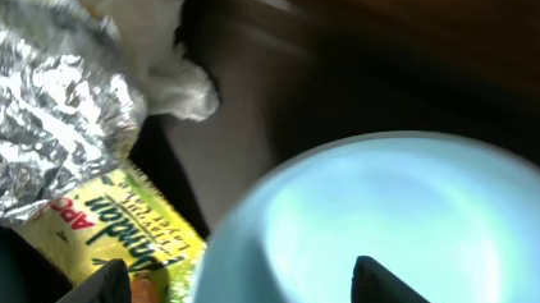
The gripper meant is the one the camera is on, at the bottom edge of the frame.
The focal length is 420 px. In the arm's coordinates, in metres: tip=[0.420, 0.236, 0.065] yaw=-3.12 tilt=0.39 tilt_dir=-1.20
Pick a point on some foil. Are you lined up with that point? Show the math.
Foil: pixel (26, 91)
Where the gripper would land: (246, 247)
Gap right in the picture: about -0.069 m
Gap up in the picture: about 0.049 m
Picture right, in the arm's axes = (cos(yaw), sin(yaw)) = (cos(-3.12), sin(-3.12)) = (-1.000, -0.022)
Picture up, in the arm's axes = (-sin(yaw), cos(yaw)) = (0.022, -1.000)
Move = gap right * picture right + gap up * picture up = -0.069 * (-1.000, -0.022) + 0.049 * (0.022, -1.000) = (0.070, -0.047) m
Goal = tip + move = (0.420, 0.236) + (0.070, -0.047) = (0.490, 0.189) m
Distance to move = sqrt(0.070^2 + (-0.047)^2) = 0.084 m
Lined up (within 0.02 m)? 0.084 >= 0.02, so no
